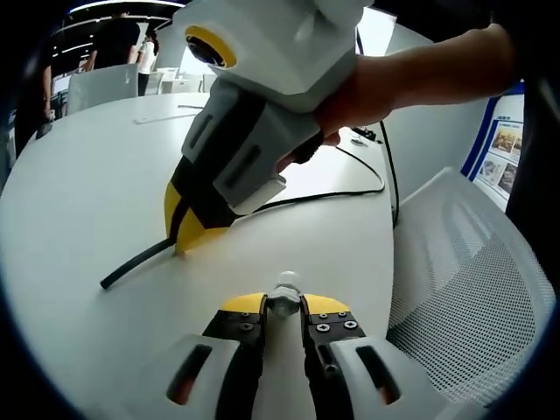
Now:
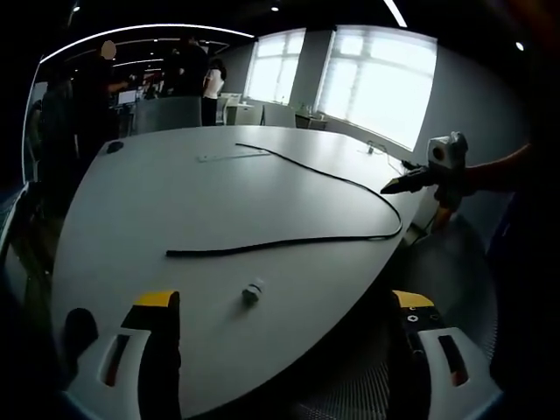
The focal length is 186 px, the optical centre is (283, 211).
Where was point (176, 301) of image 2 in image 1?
on the gripper
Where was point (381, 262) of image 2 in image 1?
[384, 218]
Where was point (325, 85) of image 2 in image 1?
hidden
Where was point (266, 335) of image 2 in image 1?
hidden
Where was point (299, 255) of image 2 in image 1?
[305, 219]
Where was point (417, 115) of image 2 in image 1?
hidden
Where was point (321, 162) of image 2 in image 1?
hidden
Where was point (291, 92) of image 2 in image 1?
hidden
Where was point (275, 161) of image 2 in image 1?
hidden
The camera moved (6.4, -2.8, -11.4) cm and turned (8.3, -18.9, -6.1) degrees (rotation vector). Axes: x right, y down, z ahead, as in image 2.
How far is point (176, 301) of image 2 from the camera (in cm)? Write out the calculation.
Same point in image 1: it moves with the camera, so can't triangulate
Estimated depth ~ 8.4 cm
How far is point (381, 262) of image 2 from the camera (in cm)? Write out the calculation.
Same point in image 1: (384, 218)
Lens distortion: too large to triangulate
Estimated depth ~ 33.0 cm
